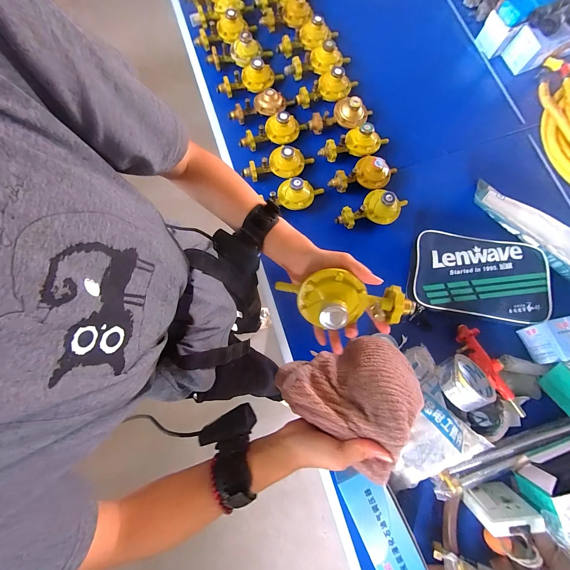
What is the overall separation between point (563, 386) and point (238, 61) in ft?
3.36

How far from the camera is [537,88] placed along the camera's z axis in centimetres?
68.4

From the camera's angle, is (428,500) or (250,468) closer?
(250,468)

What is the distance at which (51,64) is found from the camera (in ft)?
0.50

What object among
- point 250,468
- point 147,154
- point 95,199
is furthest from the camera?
point 250,468

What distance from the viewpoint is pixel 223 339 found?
18.35 inches

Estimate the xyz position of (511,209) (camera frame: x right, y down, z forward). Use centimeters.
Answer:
(48.5, -16.1, 57.1)

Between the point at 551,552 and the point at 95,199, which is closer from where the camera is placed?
the point at 95,199

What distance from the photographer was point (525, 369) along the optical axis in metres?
0.53

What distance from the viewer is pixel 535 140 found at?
2.200 ft

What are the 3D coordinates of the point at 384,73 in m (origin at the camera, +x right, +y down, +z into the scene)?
(0.376, -0.798, 1.006)

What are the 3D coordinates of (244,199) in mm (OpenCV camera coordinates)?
(-53, -110, 345)

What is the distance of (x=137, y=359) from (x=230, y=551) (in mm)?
1587

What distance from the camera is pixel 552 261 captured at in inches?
22.30

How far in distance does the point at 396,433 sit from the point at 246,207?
30.8 centimetres

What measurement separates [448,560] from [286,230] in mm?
626

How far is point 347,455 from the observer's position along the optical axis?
27.3 cm

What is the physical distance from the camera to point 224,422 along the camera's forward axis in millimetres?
338

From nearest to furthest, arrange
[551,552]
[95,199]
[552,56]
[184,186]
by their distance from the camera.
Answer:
[95,199]
[184,186]
[551,552]
[552,56]

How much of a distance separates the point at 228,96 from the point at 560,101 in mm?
841

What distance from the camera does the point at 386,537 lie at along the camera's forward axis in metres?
0.44

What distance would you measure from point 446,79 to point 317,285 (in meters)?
0.96

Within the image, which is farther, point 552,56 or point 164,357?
point 552,56
